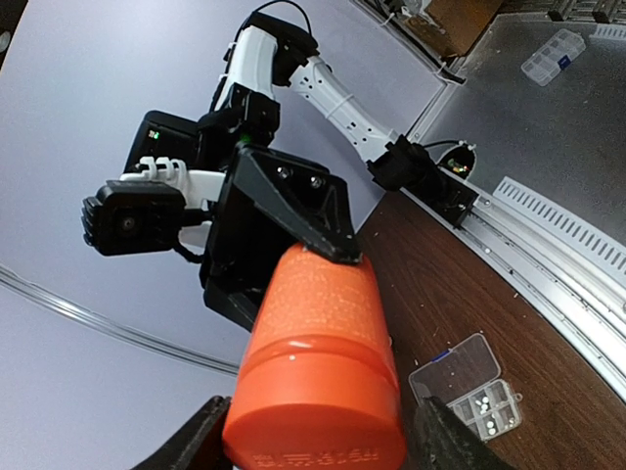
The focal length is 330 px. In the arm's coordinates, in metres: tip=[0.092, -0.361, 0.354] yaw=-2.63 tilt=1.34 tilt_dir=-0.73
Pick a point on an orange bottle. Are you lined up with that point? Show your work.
Orange bottle: at (316, 405)
Where the gripper would land, going straight down: (583, 423)
Gap right in the image ≈ 0.023 m (measured parallel to the ground, though from here the point appears left of the landing spot)
Gap up in the image ≈ -0.005 m (measured parallel to the ground, though from here the point appears above the landing spot)
Image right, in the arm's axes = (cos(yaw), sin(yaw)) = (cos(-2.63), sin(-2.63)) = (-0.872, -0.490)
Image up, in the arm's axes = (-sin(yaw), cos(yaw)) = (0.490, -0.872)
Move = gap right × image right + gap up × image up = 0.023 × (-0.872, -0.490) + (-0.005) × (0.490, -0.872) = (-0.023, -0.007) m
Goal = tip + move = (0.092, -0.361) + (-0.023, -0.007) = (0.069, -0.368) m
Distance to move = √((-0.023)² + (-0.007)²) = 0.024 m
Lined up (within 0.02 m)? 0.024 ≥ 0.02, so no
